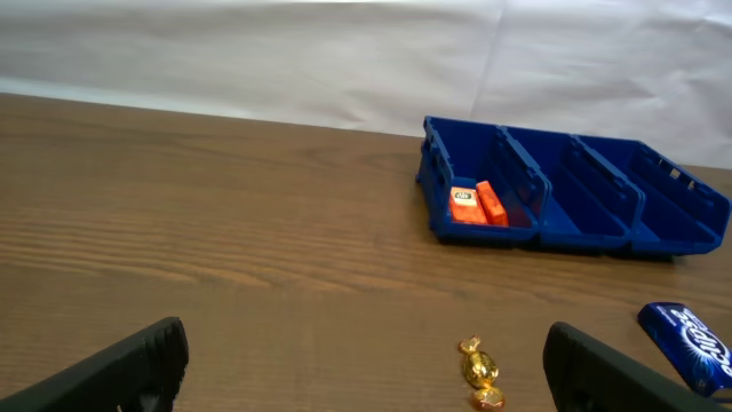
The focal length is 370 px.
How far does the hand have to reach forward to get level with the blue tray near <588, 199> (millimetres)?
337 mm.
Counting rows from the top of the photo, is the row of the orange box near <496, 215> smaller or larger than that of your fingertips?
Smaller.
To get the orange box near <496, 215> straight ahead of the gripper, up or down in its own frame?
Down.
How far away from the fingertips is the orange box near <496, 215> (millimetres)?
343 mm.
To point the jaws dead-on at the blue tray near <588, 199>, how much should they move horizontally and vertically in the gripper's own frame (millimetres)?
Right 266 mm; down 114 mm.
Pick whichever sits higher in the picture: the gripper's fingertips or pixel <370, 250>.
Pixel <370, 250>.
